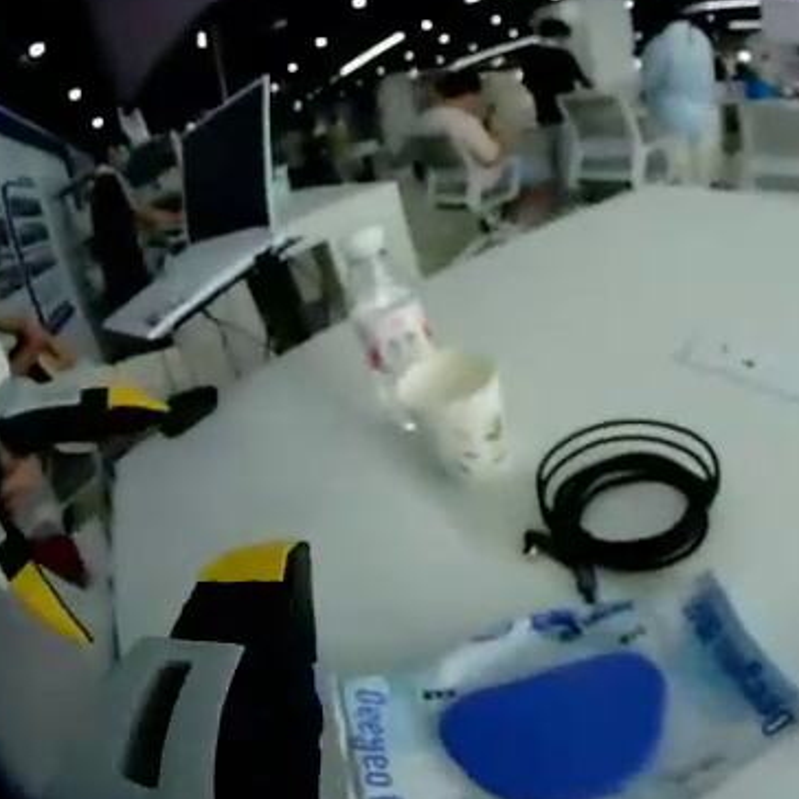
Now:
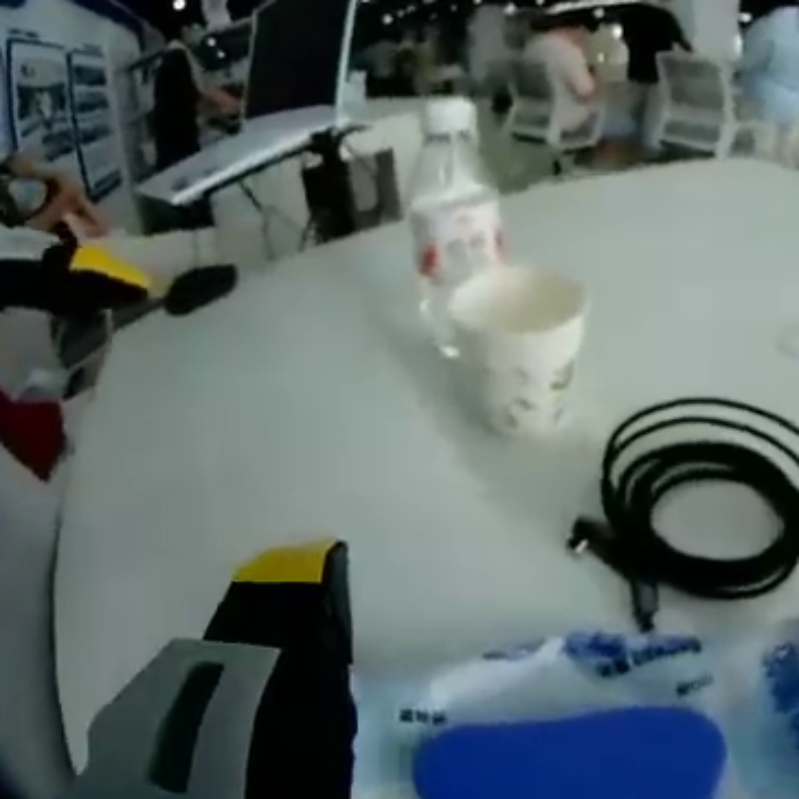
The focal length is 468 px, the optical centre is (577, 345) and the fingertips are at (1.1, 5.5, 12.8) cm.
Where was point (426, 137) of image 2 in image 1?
[352, 260]
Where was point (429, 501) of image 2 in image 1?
[412, 541]
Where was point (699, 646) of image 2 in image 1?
[632, 605]
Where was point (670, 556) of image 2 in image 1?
[600, 545]
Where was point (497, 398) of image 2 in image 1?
[448, 454]
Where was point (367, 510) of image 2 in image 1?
[366, 556]
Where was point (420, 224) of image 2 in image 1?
[363, 329]
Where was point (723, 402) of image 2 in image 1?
[622, 421]
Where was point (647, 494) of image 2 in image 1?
[576, 503]
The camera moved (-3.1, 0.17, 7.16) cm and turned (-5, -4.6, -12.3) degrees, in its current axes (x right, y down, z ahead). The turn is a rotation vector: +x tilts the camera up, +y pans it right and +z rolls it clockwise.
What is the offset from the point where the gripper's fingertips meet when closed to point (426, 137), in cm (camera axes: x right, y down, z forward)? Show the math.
Same point in image 1: (352, 260)
Lens distortion: too large to triangulate
Depth by eye: about 24.7 cm
Right of the camera: about -8.9 cm
Down from the camera: about -12.3 cm
Offset = (right, down, depth) - fingertips = (-8.9, -12.3, 24.7) - (1.1, 5.5, 12.8) = (-10.0, -17.8, 11.9) cm
Between the fingers? no
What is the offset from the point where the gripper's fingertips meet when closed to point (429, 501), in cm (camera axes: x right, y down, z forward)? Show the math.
Same point in image 1: (412, 541)
Lens distortion: too large to triangulate
Depth by eye: about 22.3 cm
Right of the camera: about -7.7 cm
Down from the camera: about 8.1 cm
Offset = (right, down, depth) - fingertips = (-7.7, 8.1, 22.3) - (1.1, 5.5, 12.8) = (-8.8, 2.6, 9.5) cm
Between the fingers? no
